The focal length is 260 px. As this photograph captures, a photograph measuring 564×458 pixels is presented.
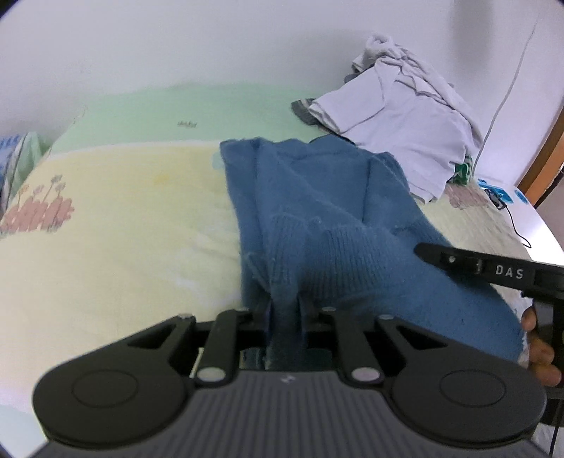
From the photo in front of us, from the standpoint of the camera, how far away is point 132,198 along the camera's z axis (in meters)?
0.232

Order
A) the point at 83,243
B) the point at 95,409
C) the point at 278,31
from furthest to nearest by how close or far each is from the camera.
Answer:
the point at 278,31 > the point at 83,243 > the point at 95,409

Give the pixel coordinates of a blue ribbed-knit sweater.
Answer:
(317, 211)

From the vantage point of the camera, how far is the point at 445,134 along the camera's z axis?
1.145ft

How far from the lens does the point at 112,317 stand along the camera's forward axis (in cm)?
15.2

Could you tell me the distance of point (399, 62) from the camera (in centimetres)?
36.8

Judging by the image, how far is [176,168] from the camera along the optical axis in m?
0.276

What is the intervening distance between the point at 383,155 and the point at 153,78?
45.7cm

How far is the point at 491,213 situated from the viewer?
356mm

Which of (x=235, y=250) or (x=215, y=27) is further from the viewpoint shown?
(x=215, y=27)

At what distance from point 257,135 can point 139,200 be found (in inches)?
7.81

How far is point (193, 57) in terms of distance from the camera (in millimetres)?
403

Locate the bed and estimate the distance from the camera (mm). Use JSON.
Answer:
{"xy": [116, 218], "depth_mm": 211}

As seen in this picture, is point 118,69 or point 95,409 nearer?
point 95,409

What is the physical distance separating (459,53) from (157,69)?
0.722 meters

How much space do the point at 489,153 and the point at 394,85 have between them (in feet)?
2.250

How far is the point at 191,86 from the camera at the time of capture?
44.6 centimetres

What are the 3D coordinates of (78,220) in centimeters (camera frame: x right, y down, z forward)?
(-20.9, -1.6, 19.8)

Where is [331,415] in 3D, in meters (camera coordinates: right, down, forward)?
(0.009, 0.038, 0.046)

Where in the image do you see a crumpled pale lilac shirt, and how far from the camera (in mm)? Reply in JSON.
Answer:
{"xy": [398, 116], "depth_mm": 369}
